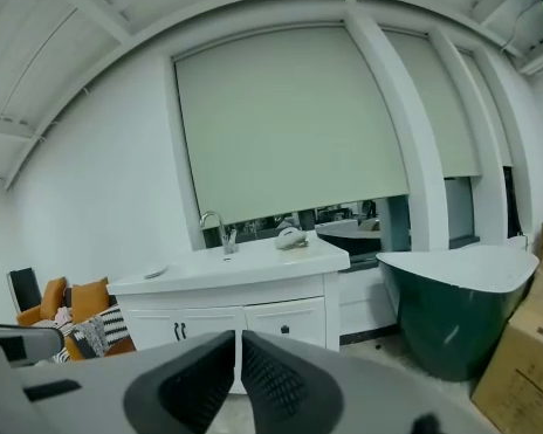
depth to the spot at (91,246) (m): 1.11
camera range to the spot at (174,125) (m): 1.17
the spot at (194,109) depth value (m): 1.27
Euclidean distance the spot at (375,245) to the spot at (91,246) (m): 2.83
